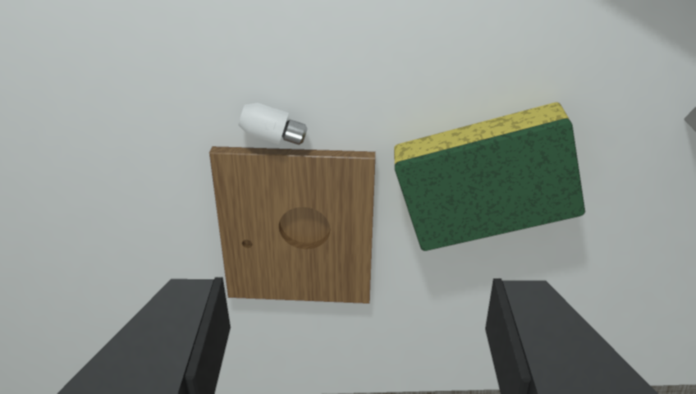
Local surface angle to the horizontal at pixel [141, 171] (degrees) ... 0
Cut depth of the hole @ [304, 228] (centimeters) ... 0.7
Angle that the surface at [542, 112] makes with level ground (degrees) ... 90
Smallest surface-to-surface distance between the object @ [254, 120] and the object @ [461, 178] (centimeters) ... 5.7
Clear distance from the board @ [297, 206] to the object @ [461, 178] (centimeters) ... 1.2
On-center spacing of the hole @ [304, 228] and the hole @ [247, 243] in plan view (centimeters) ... 4.4
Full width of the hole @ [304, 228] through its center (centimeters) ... 3.6
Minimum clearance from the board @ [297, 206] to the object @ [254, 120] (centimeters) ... 0.9
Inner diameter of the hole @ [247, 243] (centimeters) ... 0.8
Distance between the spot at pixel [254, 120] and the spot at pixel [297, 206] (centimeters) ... 7.3
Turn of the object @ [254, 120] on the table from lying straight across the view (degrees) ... 19
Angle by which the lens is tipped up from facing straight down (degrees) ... 33
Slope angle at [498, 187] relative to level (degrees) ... 0
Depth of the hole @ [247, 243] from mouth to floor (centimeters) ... 0.4
